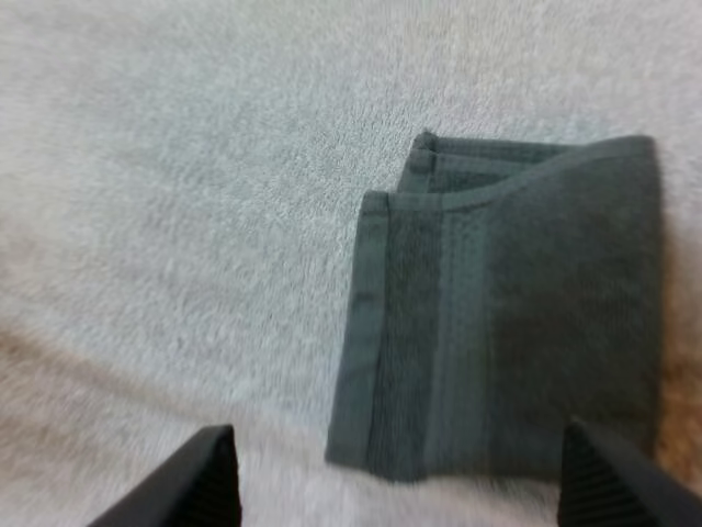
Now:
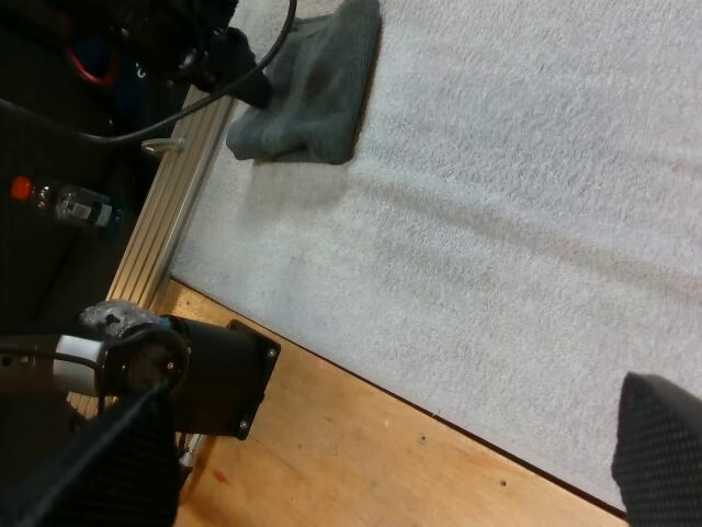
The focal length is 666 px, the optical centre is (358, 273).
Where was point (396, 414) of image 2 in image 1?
out of view
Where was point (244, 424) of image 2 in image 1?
out of view
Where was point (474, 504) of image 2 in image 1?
out of view
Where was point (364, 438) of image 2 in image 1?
out of view
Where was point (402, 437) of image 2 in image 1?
out of view
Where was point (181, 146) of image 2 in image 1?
out of view
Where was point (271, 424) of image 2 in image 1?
out of view
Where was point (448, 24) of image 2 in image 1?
[143, 109]
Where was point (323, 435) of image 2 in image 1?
out of view
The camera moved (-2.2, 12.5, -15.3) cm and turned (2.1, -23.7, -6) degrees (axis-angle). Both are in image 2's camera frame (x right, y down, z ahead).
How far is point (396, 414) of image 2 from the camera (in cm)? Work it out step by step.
Same point in image 1: out of view, so can't triangulate
Estimated depth ≈ 51.2 cm
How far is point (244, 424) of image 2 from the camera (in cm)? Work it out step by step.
Same point in image 1: out of view, so can't triangulate
Estimated depth ≈ 61.6 cm
